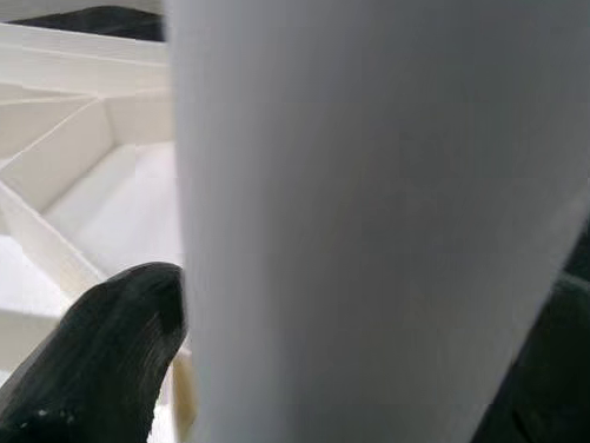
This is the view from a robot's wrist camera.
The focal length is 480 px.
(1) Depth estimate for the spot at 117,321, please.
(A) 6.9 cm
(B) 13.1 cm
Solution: (A)
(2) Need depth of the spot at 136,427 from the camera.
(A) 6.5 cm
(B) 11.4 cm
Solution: (A)
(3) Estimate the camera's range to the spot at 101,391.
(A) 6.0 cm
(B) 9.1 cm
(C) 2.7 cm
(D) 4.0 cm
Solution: (A)
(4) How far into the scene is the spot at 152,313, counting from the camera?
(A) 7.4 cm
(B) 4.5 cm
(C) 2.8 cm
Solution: (A)
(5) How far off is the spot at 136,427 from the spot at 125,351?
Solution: 1.0 cm
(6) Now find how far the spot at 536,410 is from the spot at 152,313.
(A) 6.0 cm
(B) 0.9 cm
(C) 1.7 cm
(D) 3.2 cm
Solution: (A)
